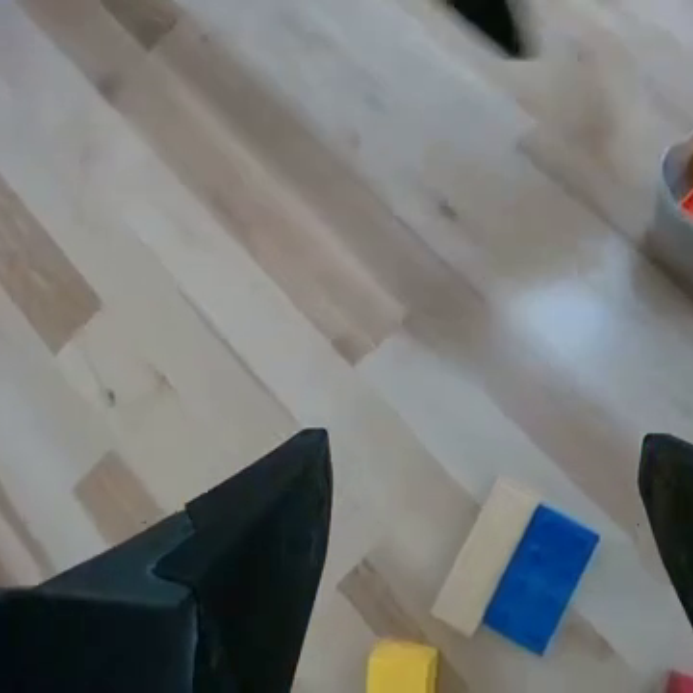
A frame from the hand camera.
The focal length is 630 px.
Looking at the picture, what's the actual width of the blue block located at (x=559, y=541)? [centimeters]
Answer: 3.2 cm
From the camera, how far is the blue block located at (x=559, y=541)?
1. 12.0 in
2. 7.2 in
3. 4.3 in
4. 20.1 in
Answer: 1.
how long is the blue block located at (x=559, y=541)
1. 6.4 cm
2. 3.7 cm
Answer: 1.
